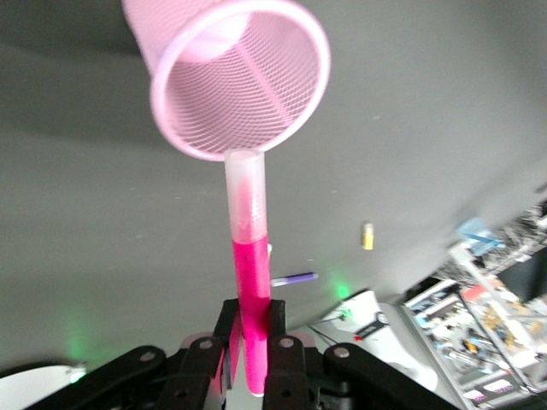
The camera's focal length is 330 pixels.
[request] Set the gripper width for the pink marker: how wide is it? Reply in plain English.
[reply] 1.3cm
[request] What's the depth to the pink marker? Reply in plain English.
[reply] 11.8cm or so.
